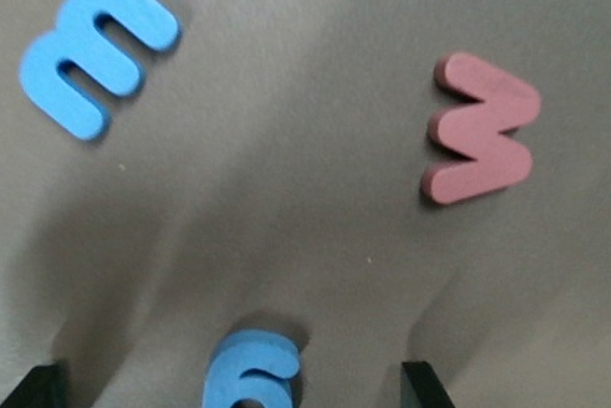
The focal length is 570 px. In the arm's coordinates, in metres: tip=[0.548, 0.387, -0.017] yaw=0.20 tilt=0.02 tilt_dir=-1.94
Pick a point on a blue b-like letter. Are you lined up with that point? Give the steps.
Blue b-like letter: pixel (251, 395)
Spot straight below the gripper: (233, 371)
Gap right in the picture ≈ 0.006 m
Gap up in the picture ≈ 0.003 m
Picture right, in the arm's axes = (cos(yaw), sin(yaw)) = (cos(0.20), sin(0.20)) = (0.980, 0.199)
Picture up, in the arm's axes = (-sin(yaw), cos(yaw)) = (-0.199, 0.980)
Move = gap right × picture right + gap up × picture up = 0.006 × (0.980, 0.199) + 0.003 × (-0.199, 0.980) = (0.005, 0.004) m
New position = tip + move = (0.548, 0.387) + (0.005, 0.004) = (0.553, 0.391) m
Length of the move = √(0.005² + 0.004²) = 0.006 m
Lined up (within 0.02 m)? 0.006 < 0.02, so yes
